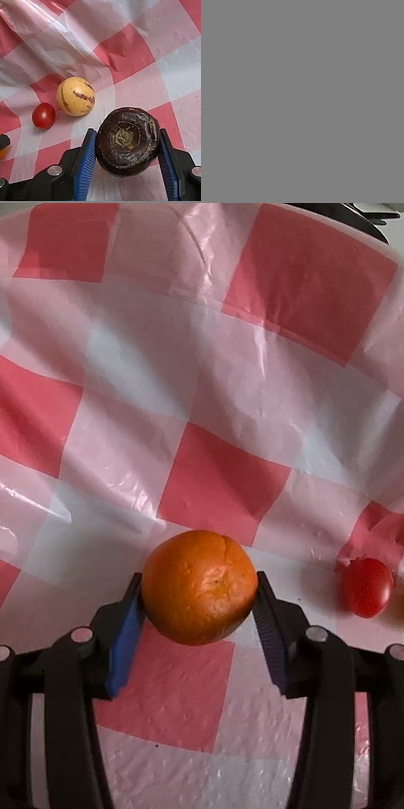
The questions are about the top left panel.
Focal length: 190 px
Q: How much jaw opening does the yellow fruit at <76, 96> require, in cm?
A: Around 4 centimetres across.
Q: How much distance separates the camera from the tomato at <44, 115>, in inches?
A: Around 9 inches.
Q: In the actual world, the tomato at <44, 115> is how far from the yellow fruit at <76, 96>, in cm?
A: That's roughly 6 centimetres.
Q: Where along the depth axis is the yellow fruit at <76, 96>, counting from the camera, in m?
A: The depth is 0.19 metres.
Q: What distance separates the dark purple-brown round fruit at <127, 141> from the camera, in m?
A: Its depth is about 0.10 metres.
